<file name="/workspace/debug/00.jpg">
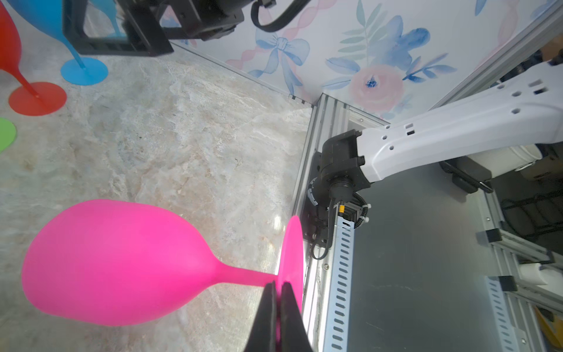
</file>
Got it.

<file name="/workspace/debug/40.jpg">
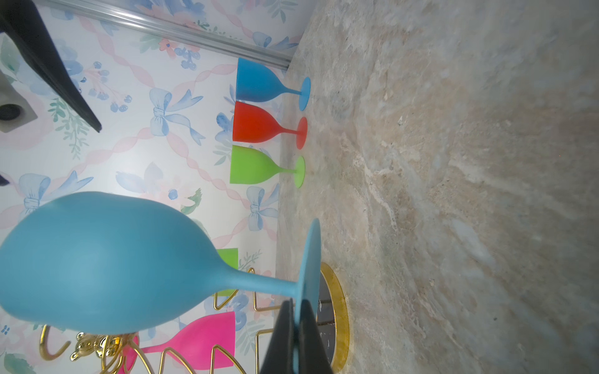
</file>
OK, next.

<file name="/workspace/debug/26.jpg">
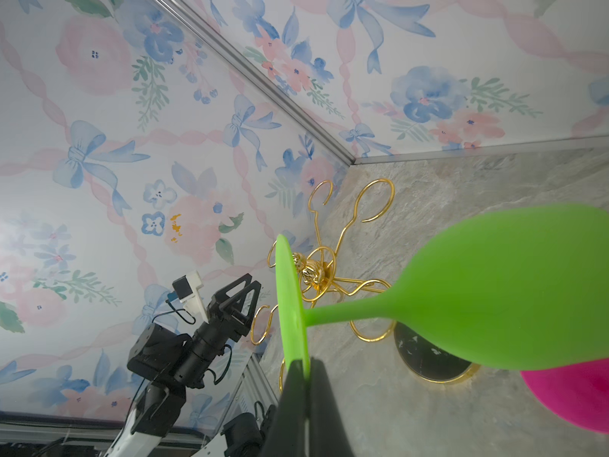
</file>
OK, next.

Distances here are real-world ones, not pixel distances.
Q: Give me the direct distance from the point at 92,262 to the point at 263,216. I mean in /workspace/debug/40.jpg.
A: 64 cm
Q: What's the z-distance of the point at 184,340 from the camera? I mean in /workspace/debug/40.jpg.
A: 35 cm
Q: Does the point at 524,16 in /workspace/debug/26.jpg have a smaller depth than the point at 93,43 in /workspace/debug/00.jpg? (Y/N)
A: N
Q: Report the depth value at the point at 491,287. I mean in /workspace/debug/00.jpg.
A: 44 cm
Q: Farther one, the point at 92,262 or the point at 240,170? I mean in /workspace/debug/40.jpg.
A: the point at 240,170
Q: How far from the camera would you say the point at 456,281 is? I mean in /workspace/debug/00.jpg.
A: 42 cm
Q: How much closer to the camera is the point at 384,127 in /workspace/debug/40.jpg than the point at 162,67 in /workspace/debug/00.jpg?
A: 21 cm
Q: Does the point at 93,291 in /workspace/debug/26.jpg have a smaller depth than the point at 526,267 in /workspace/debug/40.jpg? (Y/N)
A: N
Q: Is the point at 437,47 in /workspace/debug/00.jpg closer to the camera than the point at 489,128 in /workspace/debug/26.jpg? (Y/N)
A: Y
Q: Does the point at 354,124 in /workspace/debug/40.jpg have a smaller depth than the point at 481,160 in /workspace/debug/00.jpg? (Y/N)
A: Y
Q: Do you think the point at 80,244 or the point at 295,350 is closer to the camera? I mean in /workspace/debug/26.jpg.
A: the point at 295,350
